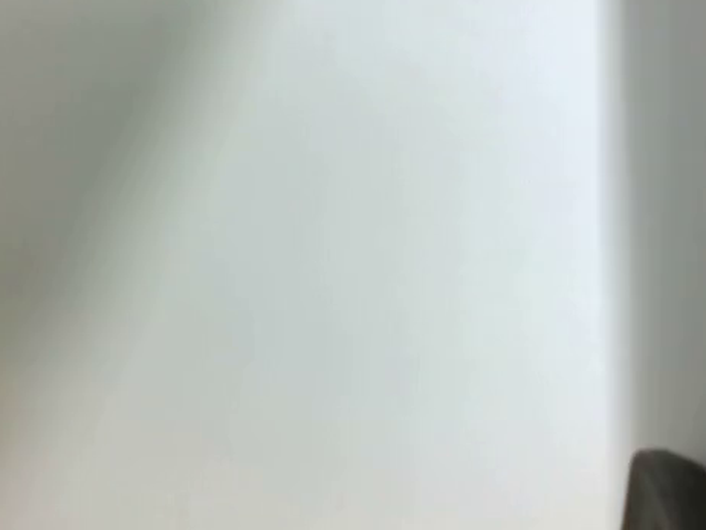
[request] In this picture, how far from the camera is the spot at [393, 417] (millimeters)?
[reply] 481
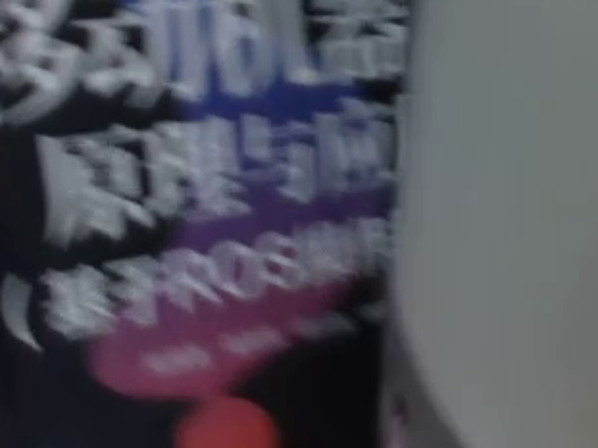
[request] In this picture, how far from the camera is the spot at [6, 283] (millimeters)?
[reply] 246
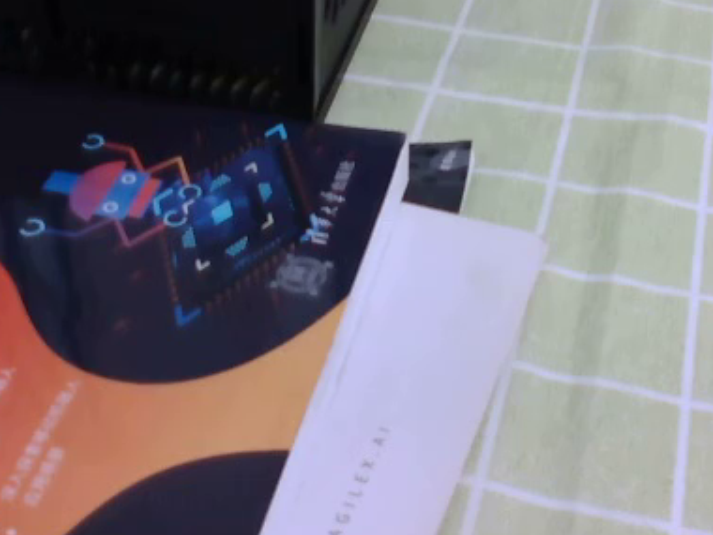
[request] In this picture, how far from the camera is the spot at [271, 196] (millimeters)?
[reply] 321
